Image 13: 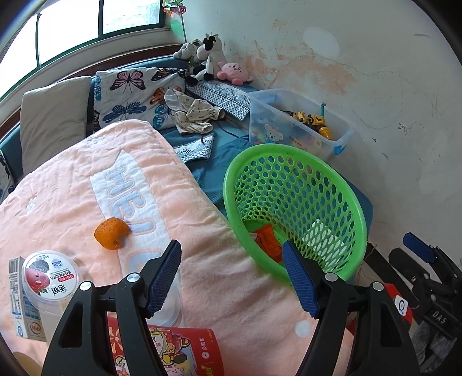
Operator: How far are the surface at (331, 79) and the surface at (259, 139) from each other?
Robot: 46.9 cm.
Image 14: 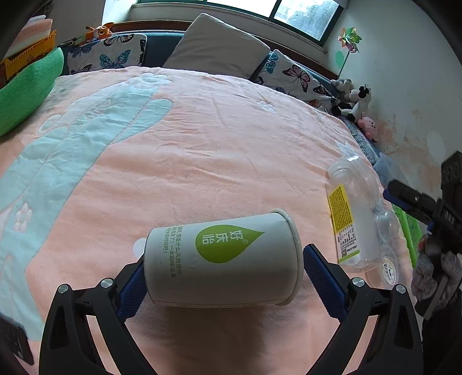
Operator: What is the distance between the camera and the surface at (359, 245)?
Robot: 14.7 cm.
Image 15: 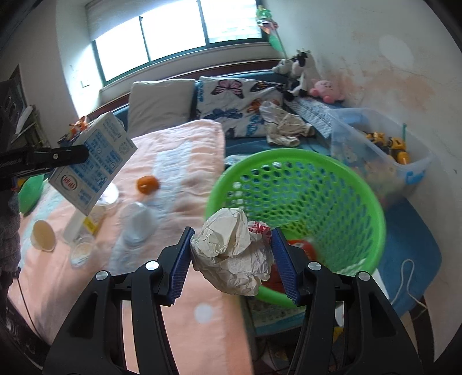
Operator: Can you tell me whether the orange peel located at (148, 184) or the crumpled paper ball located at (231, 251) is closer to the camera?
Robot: The crumpled paper ball.
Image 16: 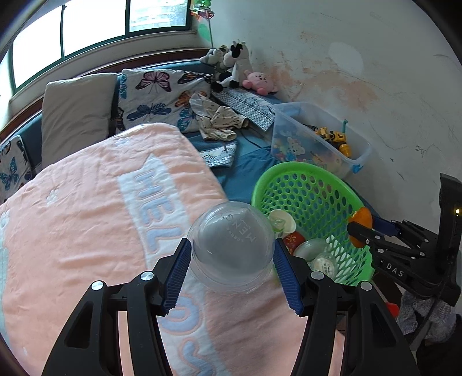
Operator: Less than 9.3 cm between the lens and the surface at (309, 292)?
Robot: Yes.
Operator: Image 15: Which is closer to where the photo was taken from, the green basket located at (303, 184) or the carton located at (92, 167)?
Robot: The carton.
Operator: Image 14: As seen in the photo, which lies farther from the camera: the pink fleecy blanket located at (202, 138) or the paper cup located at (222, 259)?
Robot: The pink fleecy blanket.
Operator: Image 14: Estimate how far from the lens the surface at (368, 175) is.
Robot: 17.7 cm.
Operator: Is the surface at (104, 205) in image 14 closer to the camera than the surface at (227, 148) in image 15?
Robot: Yes.
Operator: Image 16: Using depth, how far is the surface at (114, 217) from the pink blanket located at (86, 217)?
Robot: 5.9 cm.
